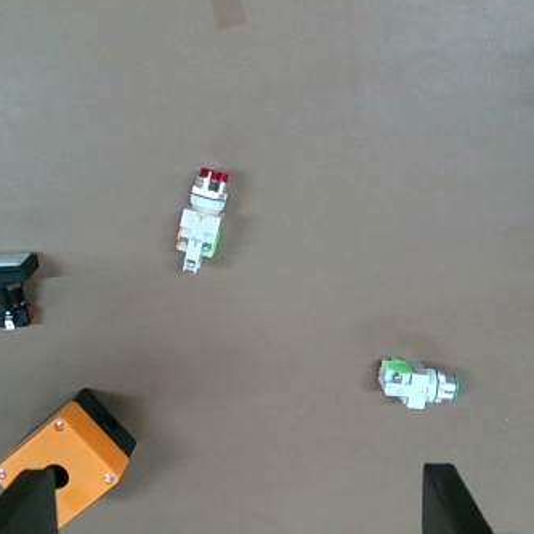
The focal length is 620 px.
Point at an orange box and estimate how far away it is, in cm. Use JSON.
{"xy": [66, 457], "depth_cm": 48.7}
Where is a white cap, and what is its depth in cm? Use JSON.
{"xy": [2, 284], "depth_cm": 49.9}
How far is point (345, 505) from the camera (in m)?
0.568
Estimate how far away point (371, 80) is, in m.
0.504
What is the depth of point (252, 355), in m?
0.544
